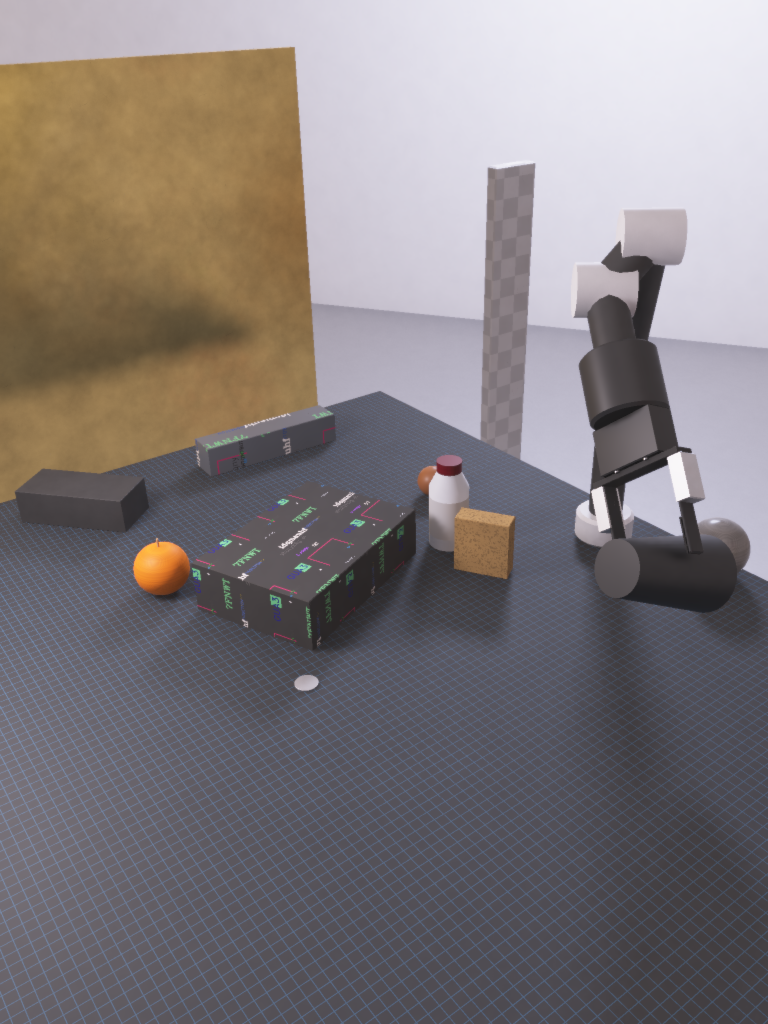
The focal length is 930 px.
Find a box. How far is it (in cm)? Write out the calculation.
Location: (82, 500)
Edges: (15, 494), (148, 506)
Size in the image = √((148 − 15)² + (506 − 494)²) = 134 px
True size ≈ 16.5 cm
Depth = focal length × true size ÷ size in the image = 930 × 16.5 ÷ 134 = 114.5 cm
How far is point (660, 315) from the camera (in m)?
4.101
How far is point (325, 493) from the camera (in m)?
1.122
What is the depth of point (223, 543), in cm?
102.6
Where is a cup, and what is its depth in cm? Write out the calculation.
Location: (667, 572)
Edges: (595, 574), (736, 574)
Size in the image = 736 − 595 = 141 px
True size ≈ 12.8 cm
Depth = focal length × true size ÷ size in the image = 930 × 12.8 ÷ 141 = 84.4 cm
